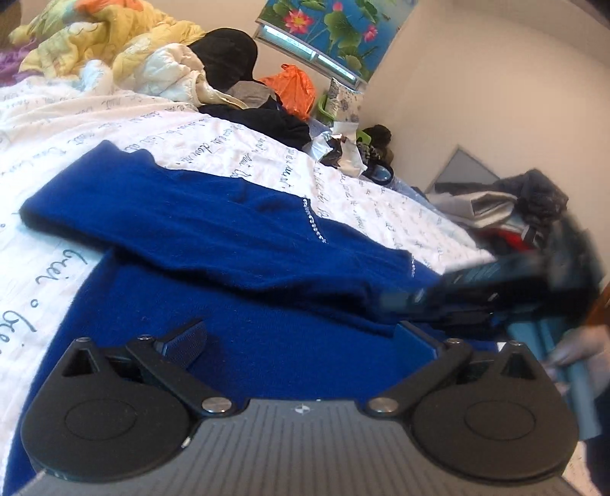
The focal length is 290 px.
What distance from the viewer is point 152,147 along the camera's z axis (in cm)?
29.8

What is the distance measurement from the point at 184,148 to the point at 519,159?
7.698ft

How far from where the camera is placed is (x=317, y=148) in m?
0.735

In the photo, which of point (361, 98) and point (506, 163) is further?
point (361, 98)

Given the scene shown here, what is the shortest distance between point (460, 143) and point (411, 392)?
263.4 centimetres

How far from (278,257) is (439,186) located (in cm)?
217.8

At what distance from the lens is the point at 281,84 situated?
4.054ft

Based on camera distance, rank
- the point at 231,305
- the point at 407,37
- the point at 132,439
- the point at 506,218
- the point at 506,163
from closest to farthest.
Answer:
the point at 132,439 < the point at 231,305 < the point at 506,218 < the point at 506,163 < the point at 407,37

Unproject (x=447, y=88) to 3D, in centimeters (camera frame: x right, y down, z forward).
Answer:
(139.9, -160.6, 209.9)

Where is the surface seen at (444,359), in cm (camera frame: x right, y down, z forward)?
(4.7, 3.3, 7.9)

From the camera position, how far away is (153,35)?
47.6 centimetres

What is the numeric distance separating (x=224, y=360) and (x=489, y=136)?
101.36 inches

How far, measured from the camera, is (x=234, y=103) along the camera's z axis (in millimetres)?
631

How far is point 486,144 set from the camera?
186.1 centimetres

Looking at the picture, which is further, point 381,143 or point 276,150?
point 381,143

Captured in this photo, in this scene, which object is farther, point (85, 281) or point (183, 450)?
point (85, 281)

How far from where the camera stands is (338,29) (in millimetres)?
1758

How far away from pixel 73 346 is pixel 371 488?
0.330 ft

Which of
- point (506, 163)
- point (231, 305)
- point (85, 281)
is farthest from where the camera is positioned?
point (506, 163)

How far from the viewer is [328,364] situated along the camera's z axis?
0.169 metres

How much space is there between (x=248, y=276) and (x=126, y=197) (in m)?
0.113

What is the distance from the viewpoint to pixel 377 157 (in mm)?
1009

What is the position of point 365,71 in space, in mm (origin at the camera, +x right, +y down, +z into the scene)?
(593, -1690, 2157)
